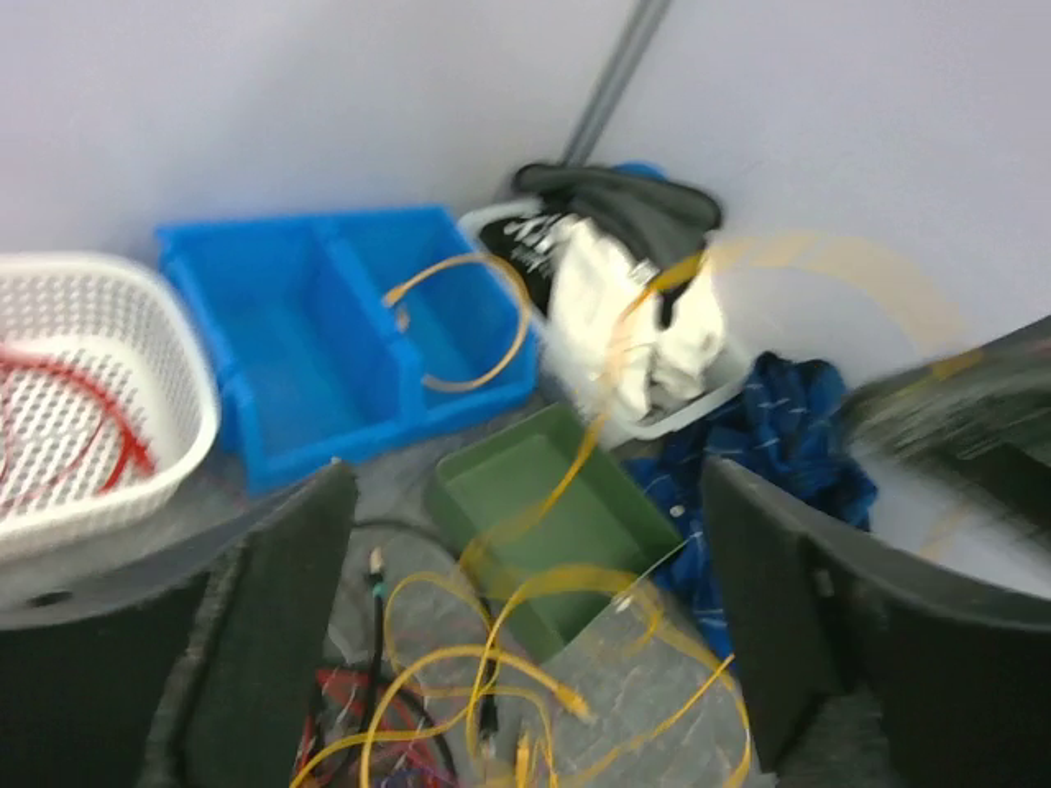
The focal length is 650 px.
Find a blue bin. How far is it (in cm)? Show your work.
Position in the image: (319, 373)
Edge pixels: (319, 215), (395, 447)
Span in the image = sqrt((395 - 319)**2 + (447 - 215)**2) = 244 px
Real span ~ 24.8 cm
Distance = focal length * real span / span in the image = 650 * 24.8 / 244 = 66.1 cm
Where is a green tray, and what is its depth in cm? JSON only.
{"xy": [603, 524], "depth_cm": 69.5}
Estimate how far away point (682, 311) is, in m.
0.75
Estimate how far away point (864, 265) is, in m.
0.68
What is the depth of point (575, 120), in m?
0.85
